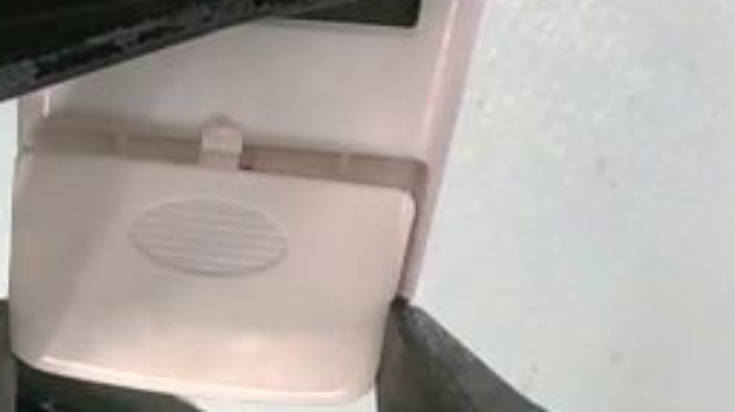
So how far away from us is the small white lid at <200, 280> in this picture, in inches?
I'd estimate 5.6 in.
